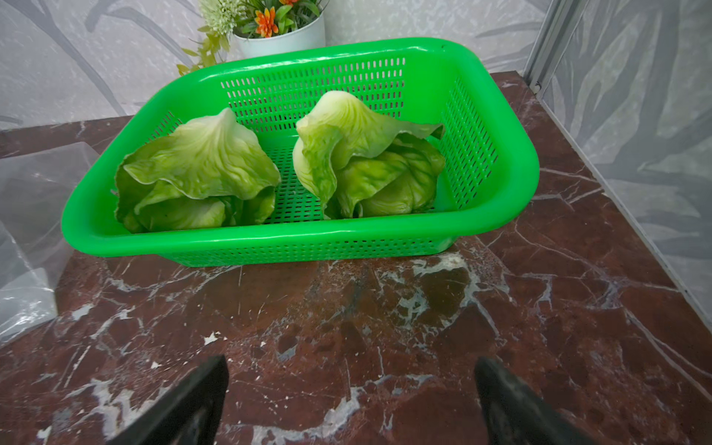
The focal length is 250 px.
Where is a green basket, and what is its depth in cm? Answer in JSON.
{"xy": [421, 81], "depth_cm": 31.5}
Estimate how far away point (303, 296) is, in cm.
24.4
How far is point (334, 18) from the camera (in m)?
0.401
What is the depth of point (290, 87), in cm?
33.7
